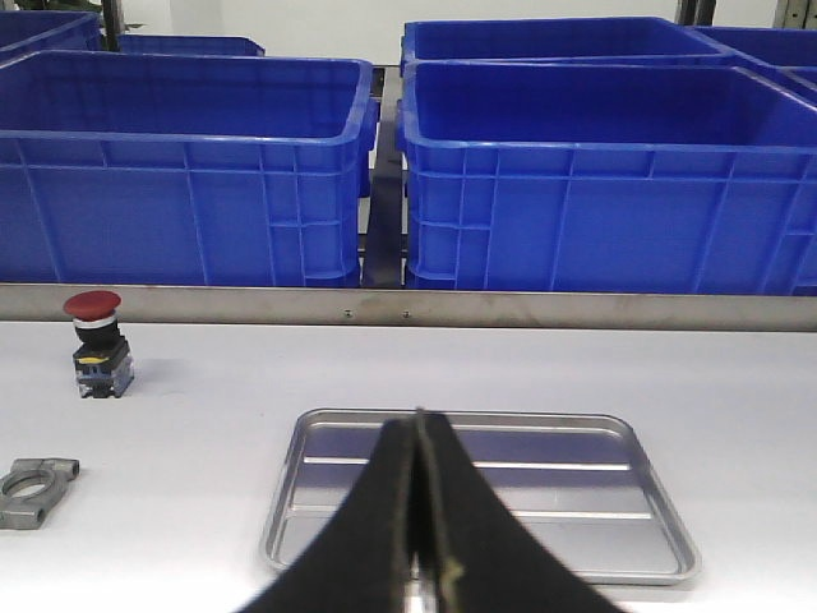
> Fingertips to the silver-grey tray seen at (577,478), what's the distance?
0.322 meters
